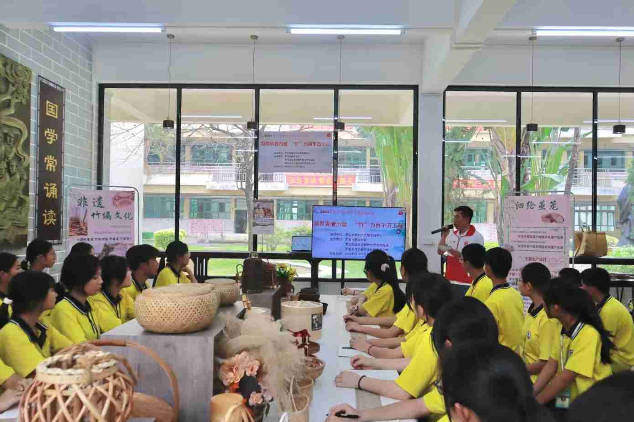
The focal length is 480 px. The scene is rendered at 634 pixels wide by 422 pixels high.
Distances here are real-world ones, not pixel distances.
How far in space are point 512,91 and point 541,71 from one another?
39 centimetres

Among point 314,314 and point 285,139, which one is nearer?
point 314,314

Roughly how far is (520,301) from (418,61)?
3.65 metres

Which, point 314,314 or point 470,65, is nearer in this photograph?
point 314,314

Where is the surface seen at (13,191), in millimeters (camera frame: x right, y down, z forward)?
(-2606, -170, 4142)

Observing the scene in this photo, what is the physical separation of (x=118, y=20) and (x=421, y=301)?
11.3ft

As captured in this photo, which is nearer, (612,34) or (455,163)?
(612,34)

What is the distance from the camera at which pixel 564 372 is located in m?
2.27

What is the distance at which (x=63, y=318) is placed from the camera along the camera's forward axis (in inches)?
101

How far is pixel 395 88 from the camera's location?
582 centimetres

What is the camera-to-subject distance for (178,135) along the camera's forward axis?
598 cm

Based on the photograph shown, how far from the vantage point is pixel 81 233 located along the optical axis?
16.3 ft

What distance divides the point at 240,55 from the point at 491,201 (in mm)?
3555

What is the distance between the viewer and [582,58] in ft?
18.5

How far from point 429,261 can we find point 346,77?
242 cm

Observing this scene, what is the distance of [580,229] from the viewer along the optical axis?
573cm

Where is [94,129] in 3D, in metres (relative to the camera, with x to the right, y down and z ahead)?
(-2.71, -0.99, 5.88)

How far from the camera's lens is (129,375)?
125 cm

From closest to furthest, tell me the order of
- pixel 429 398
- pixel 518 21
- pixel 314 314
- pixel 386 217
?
pixel 429 398 → pixel 314 314 → pixel 518 21 → pixel 386 217

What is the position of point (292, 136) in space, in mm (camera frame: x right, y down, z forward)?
(-293, -918, 5879)

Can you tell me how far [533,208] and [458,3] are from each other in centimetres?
190

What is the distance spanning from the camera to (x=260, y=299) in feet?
8.93

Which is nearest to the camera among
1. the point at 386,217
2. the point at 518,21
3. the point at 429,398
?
the point at 429,398
